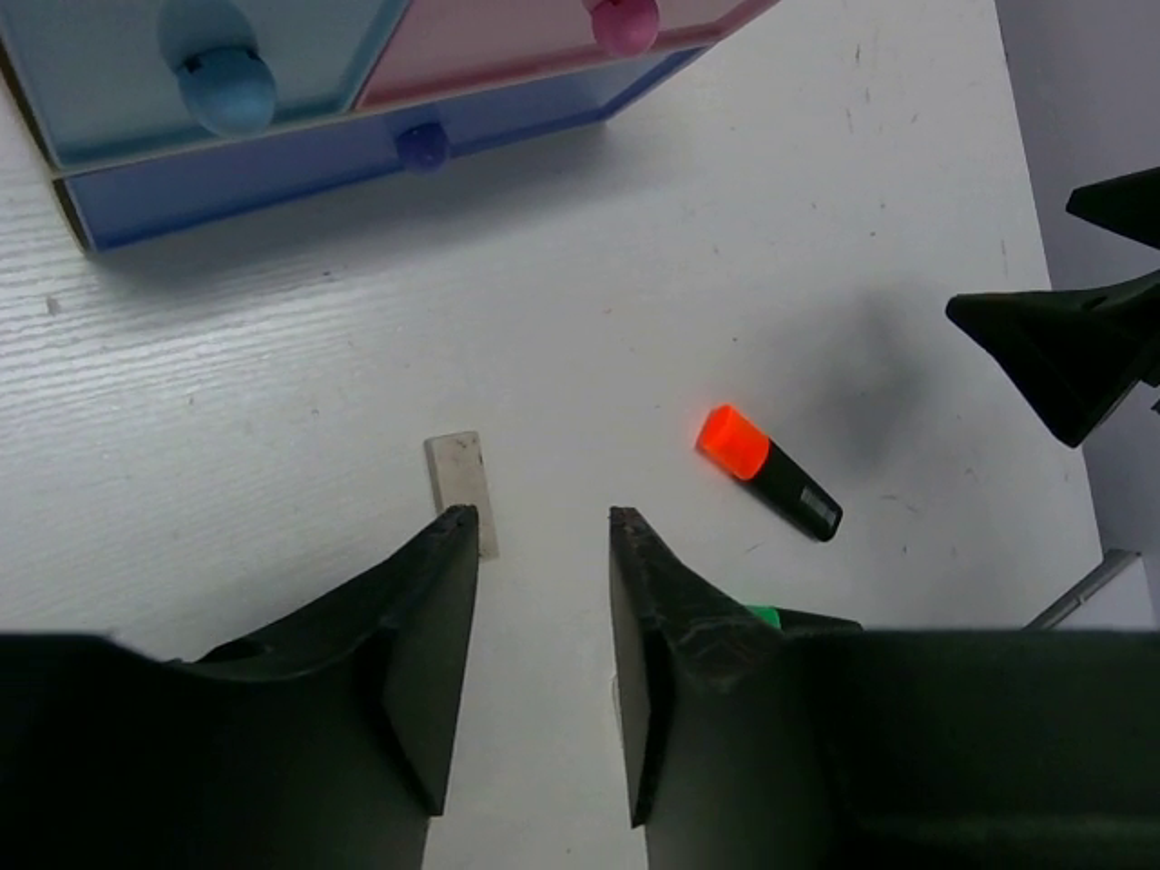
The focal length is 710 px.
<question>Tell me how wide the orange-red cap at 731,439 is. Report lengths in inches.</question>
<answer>1.4 inches.</answer>
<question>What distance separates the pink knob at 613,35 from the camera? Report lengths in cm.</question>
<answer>19.9 centimeters.</answer>
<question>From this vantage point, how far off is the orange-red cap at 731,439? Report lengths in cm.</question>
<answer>35.7 centimeters.</answer>
